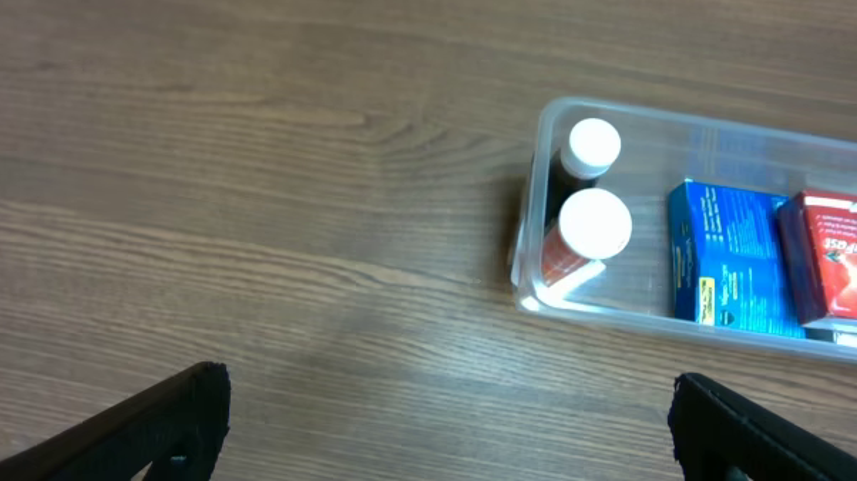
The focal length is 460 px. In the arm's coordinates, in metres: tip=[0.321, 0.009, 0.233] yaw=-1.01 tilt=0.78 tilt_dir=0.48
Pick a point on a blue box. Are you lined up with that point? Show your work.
Blue box: at (729, 282)
Spot straight below the gripper: (419, 381)
Gap right in the image ≈ 0.212 m
Gap up in the image ≈ 0.067 m
Image right, in the arm's axes = (cos(yaw), sin(yaw)) = (cos(-1.01), sin(-1.01)) = (0.532, -0.847)
Image up, in the arm's axes = (-sin(yaw), cos(yaw)) = (0.847, 0.532)
Move = gap right × image right + gap up × image up = 0.212 × (0.532, -0.847) + 0.067 × (0.847, 0.532) = (0.170, -0.144) m
Goal = tip + move = (0.321, 0.009) + (0.170, -0.144) = (0.491, -0.135) m
Length of the move = √(0.170² + (-0.144)²) = 0.223 m
Lined up (within 0.02 m)? 0.223 ≥ 0.02, so no
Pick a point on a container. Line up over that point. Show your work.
Container: at (679, 147)
Spot straight below the gripper: (419, 381)
Gap right in the image ≈ 0.173 m
Gap up in the image ≈ 0.155 m
Image right, in the arm's axes = (cos(yaw), sin(yaw)) = (cos(-1.01), sin(-1.01)) = (0.532, -0.847)
Image up, in the arm's axes = (-sin(yaw), cos(yaw)) = (0.847, 0.532)
Move = gap right × image right + gap up × image up = 0.173 × (0.532, -0.847) + 0.155 × (0.847, 0.532) = (0.223, -0.064) m
Goal = tip + move = (0.321, 0.009) + (0.223, -0.064) = (0.544, -0.055) m
Length of the move = √(0.223² + (-0.064)²) = 0.232 m
Lined up before moving (within 0.02 m)? 0.232 ≥ 0.02, so no
